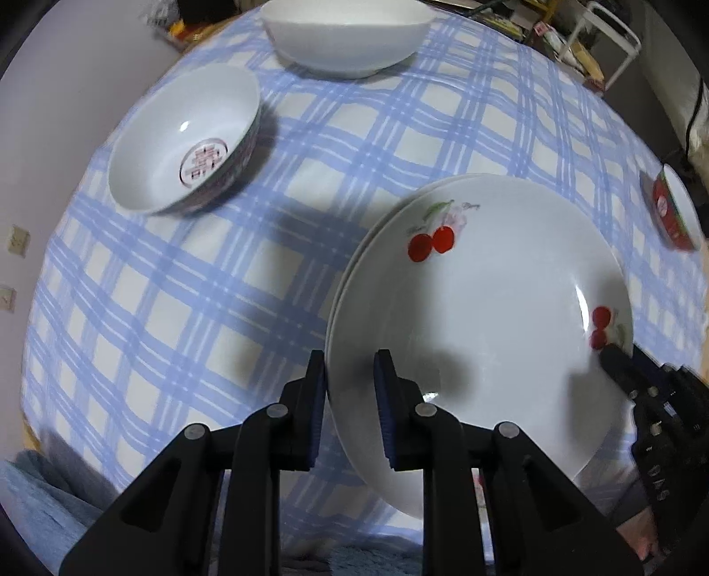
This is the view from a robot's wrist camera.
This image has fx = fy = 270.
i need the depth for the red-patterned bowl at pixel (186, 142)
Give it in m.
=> 0.156 m.
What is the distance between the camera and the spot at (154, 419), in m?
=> 0.130 m.
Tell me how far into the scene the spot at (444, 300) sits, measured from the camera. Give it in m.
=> 0.145 m.
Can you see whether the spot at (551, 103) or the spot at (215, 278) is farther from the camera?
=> The spot at (551, 103).
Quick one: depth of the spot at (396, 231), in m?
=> 0.126 m.
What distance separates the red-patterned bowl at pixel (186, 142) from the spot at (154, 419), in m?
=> 0.197 m.
